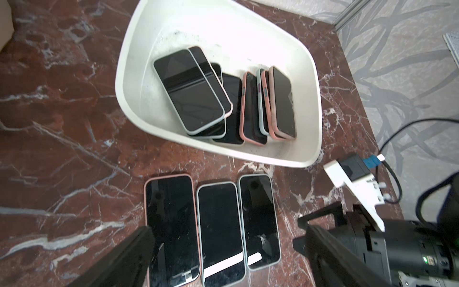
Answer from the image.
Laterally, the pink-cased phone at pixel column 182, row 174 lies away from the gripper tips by 7.6 cm left.
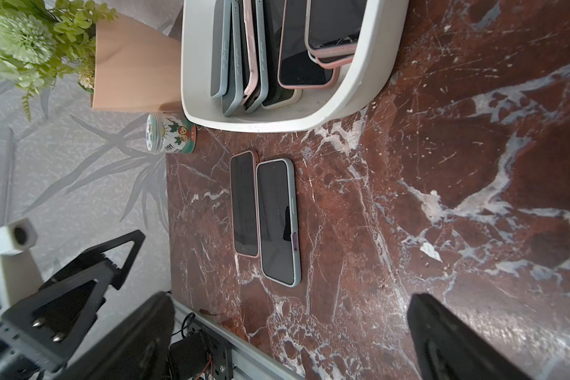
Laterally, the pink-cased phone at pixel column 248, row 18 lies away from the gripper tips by 6.0 cm left.
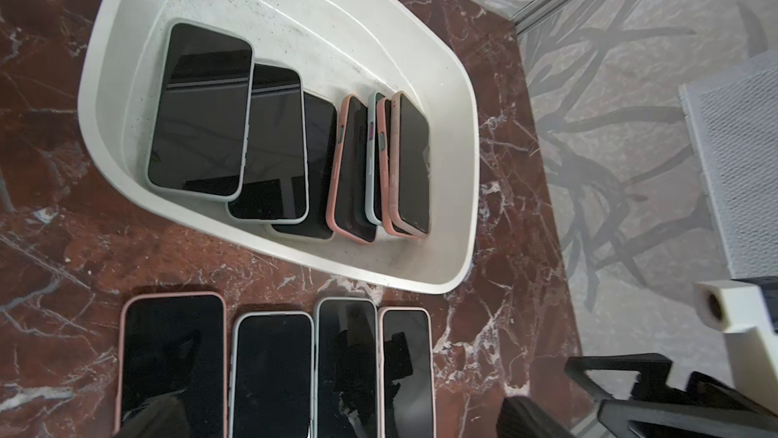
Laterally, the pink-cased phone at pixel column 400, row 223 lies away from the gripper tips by 6.3 cm right.
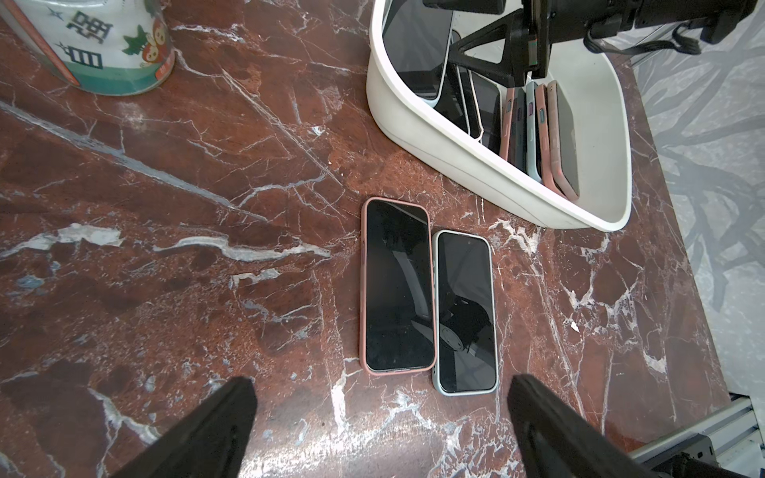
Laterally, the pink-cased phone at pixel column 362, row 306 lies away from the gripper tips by 1.5 cm left.
